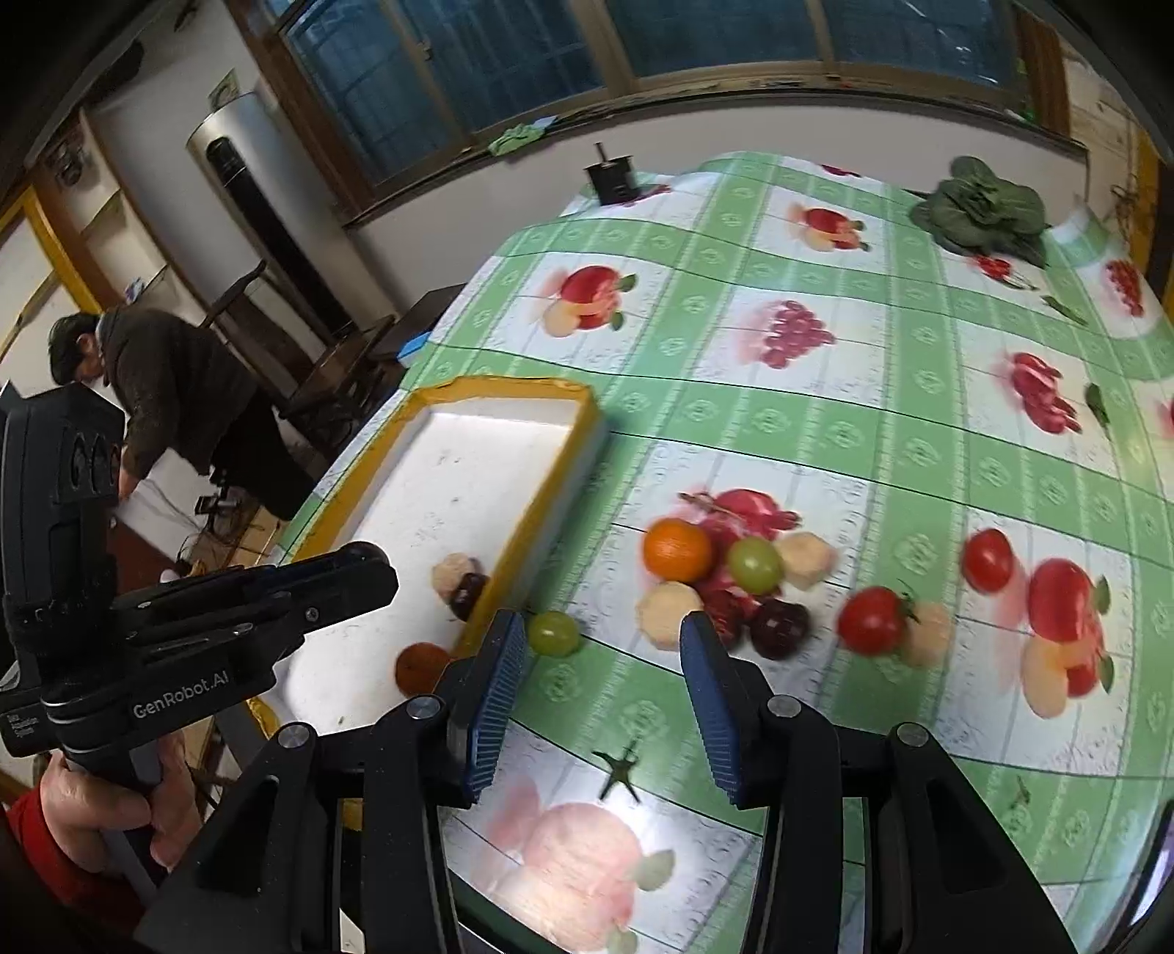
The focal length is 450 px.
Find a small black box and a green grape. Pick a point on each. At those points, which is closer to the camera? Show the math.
Small black box: at (613, 176), depth ~ 44.6 cm
Green grape: at (754, 563), depth ~ 20.2 cm
Comparison: 20.2 < 44.6
Closer to the camera: green grape
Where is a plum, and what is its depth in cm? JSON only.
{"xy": [780, 627], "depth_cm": 17.9}
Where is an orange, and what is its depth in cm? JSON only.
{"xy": [423, 664], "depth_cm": 21.7}
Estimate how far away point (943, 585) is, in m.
0.177
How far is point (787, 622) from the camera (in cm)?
17.9
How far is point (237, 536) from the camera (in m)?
1.330
